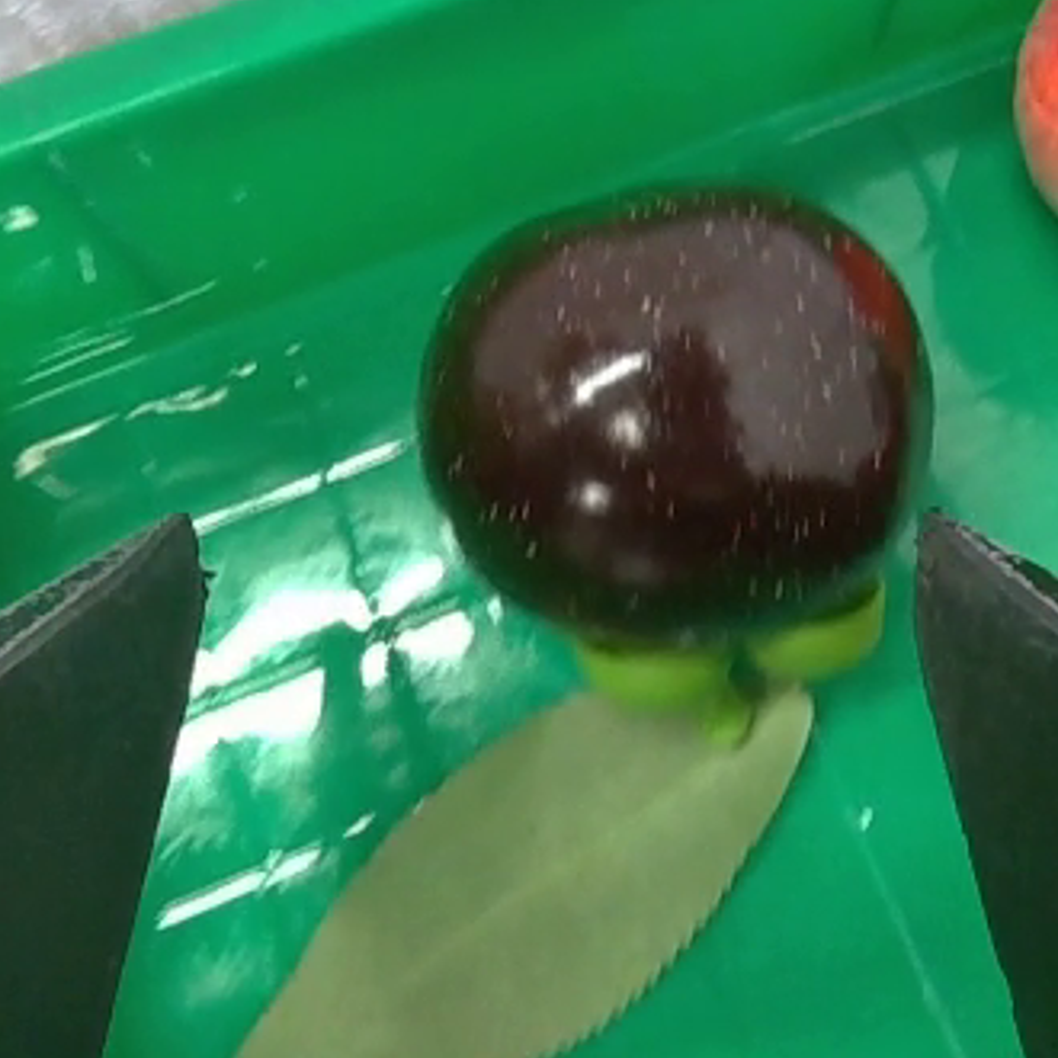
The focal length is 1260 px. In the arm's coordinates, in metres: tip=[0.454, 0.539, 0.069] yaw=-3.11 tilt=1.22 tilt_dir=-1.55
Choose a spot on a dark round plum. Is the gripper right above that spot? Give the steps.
Dark round plum: at (681, 383)
Where the gripper would land: (555, 562)
Offset right in the image ≈ 0.015 m
Offset up in the image ≈ 0.018 m
Image right, in the arm's axes = (cos(yaw), sin(yaw)) = (cos(-3.11), sin(-3.11)) = (-1.000, -0.032)
Image up, in the arm's axes = (-sin(yaw), cos(yaw)) = (0.032, -1.000)
Move = offset right * image right + offset up * image up = 0.015 * (-1.000, -0.032) + 0.018 * (0.032, -1.000) = (-0.014, -0.018) m
New position = tip + move = (0.454, 0.539) + (-0.014, -0.018) = (0.440, 0.521) m
Distance to move = sqrt((-0.014)^2 + (-0.018)^2) = 0.023 m
Lined up (within 0.02 m)? 0.023 >= 0.02, so no
